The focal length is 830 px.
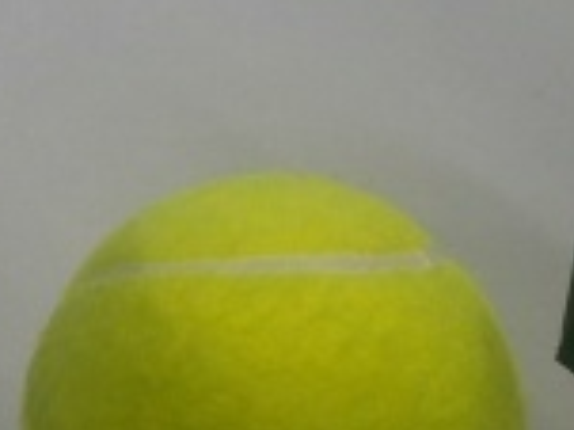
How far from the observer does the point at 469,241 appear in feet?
0.505

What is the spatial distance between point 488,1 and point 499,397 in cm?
10.6

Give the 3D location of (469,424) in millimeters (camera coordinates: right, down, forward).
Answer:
(20, 23, 92)

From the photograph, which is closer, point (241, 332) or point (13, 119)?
point (241, 332)

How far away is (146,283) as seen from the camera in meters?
0.094

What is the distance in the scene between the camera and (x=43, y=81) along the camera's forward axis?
0.177 m

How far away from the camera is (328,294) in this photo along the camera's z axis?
9.1cm

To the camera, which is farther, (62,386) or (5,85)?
(5,85)

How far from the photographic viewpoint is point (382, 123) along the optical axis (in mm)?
165

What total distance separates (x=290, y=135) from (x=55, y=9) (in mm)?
65

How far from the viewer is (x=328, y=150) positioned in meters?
0.163

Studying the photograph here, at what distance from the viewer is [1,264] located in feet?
0.523

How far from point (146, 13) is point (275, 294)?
10.9cm

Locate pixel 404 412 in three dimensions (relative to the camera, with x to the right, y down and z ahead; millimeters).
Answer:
(12, 21, 88)

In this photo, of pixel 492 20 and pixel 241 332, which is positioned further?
pixel 492 20

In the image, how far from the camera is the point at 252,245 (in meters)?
0.095

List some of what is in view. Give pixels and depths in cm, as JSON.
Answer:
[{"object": "tennis ball", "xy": [271, 420], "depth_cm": 8.6}]

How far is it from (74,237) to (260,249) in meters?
0.076
